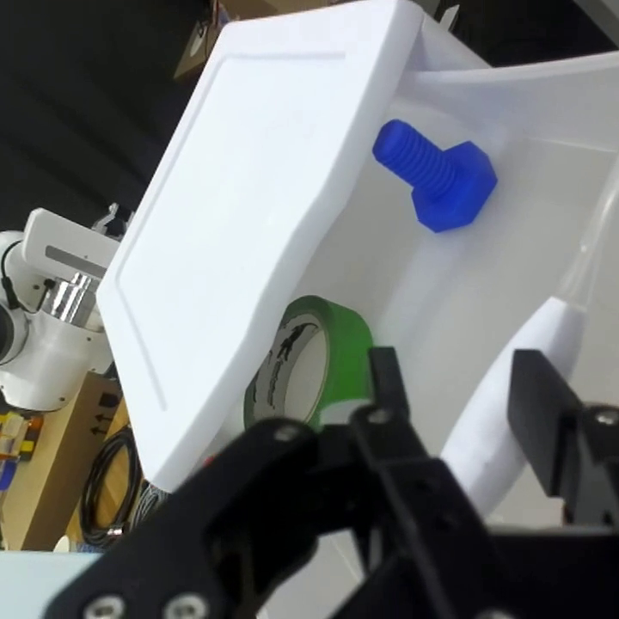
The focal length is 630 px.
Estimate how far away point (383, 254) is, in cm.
38.0
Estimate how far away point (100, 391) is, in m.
1.56
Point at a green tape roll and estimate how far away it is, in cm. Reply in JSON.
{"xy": [315, 316], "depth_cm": 37.9}
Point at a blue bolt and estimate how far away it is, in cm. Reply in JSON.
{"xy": [449, 174], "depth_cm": 33.8}
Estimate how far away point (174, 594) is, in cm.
8.3
